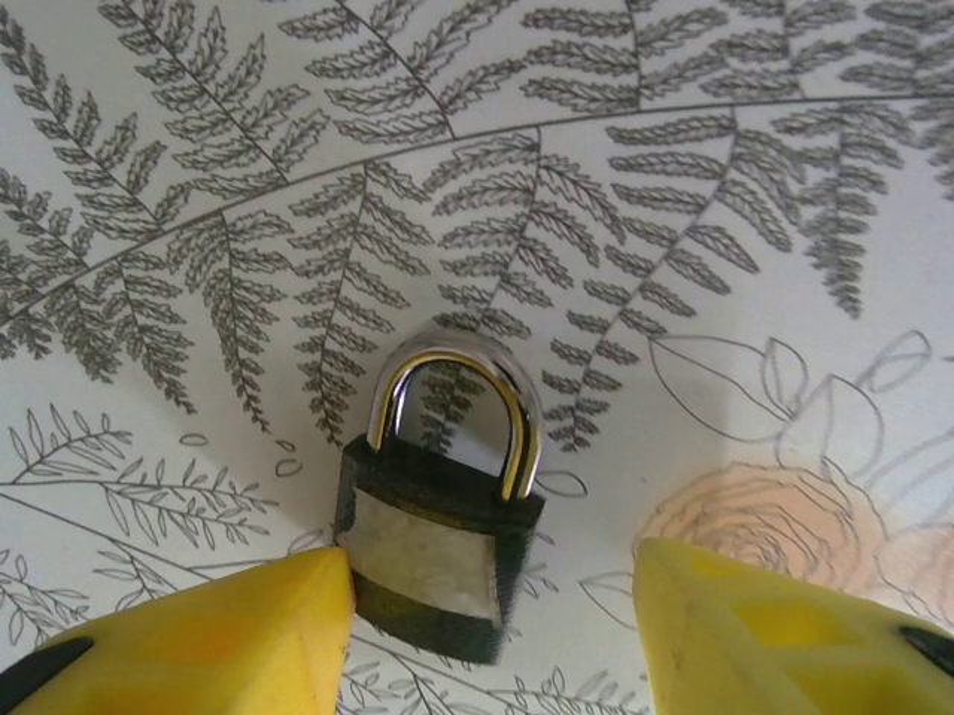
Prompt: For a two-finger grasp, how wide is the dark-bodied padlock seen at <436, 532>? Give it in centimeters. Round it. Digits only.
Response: 3

